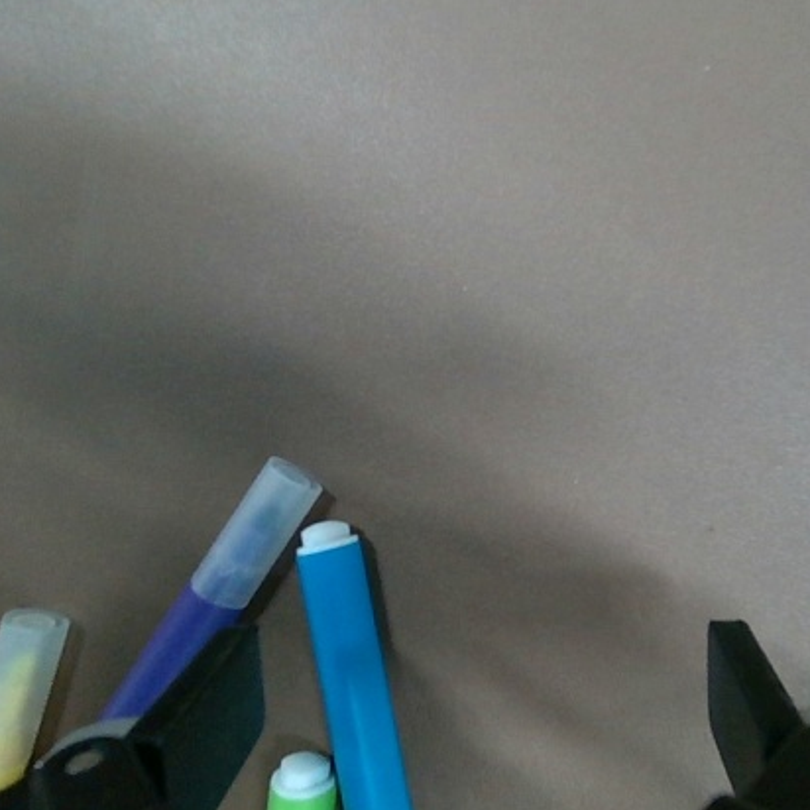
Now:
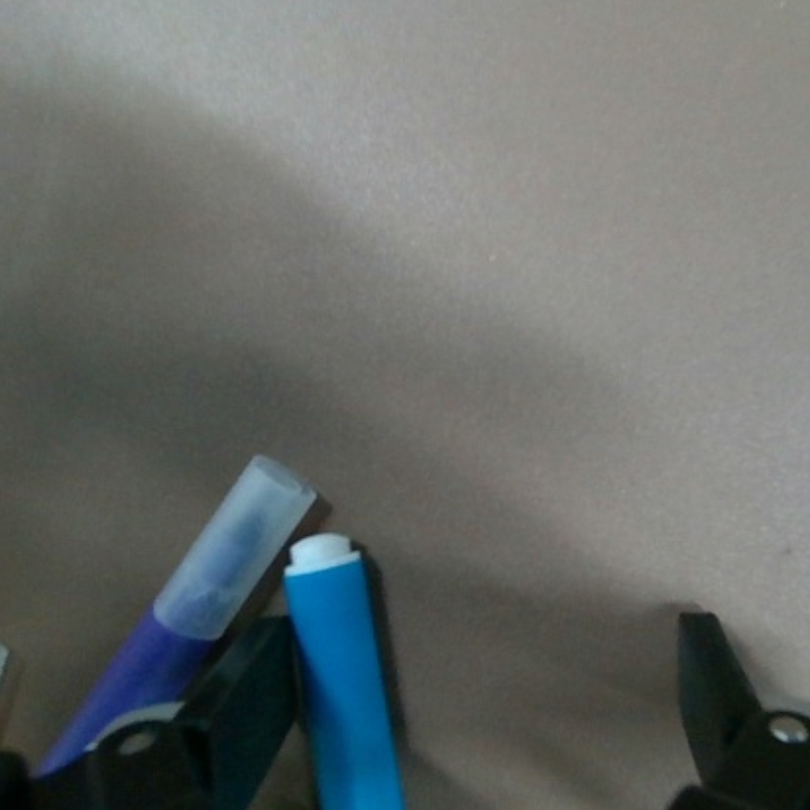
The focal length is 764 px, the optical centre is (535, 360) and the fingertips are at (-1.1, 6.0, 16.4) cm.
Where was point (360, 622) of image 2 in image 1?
[359, 591]
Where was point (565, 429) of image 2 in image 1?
[551, 423]
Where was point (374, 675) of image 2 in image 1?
[372, 632]
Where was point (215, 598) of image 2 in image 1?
[241, 574]
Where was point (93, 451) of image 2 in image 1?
[137, 452]
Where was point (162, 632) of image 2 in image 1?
[198, 602]
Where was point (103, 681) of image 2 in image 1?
[148, 648]
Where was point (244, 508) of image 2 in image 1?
[262, 501]
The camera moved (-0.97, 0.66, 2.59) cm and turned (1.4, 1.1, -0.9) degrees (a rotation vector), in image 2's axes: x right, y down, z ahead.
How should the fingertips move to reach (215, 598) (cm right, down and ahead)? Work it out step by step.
Match in image 1: (241, 574)
Lens distortion: small
Corrected for the turn = (241, 574) rotated by (-1.4, -1.1, 0.9) degrees = (218, 591)
Disparity in y = 591 - 598 = -7 px, too small to triangulate
Depth by eye ≈ 14.7 cm
Right of the camera = (x - centre x) × depth / focal length = (215 - 535) × 14.7 / 764 = -6.2 cm
Down from the camera = (y - centre y) × depth / focal length = (598 - 360) × 14.7 / 764 = 4.6 cm
Offset = (right, down, depth) - fingertips = (-6.2, 4.6, 14.7) - (-1.1, 6.0, 16.4) = (-5.1, -1.4, -1.7) cm
Between the fingers? no
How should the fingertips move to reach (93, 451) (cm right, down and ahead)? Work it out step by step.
Match in image 1: (137, 452)
Lens distortion: small
Corrected for the turn = (137, 452) rotated by (-1.4, -1.1, 0.9) degrees = (115, 466)
Disparity in x = 115 - 93 = 22 px
Pixels from centre = 115 - 535 = -420 px
Depth = (focal length × move right - pixels from centre × move ahead) / disparity = (764 × (-0.97) - (-420) × 2.59) / 22 = (-741.08 - (-1087.8)) / 22 = 346.72 / 22 = 15.8 cm
Right of the camera = (x - centre x) × depth / focal length = (93 - 535) × 15.8 / 764 = -9.1 cm
Down from the camera = (y - centre y) × depth / focal length = (451 - 360) × 15.8 / 764 = 1.9 cm
Offset = (right, down, depth) - fingertips = (-9.1, 1.9, 15.8) - (-1.1, 6.0, 16.4) = (-8.0, -4.1, -0.6) cm
Between the fingers? no
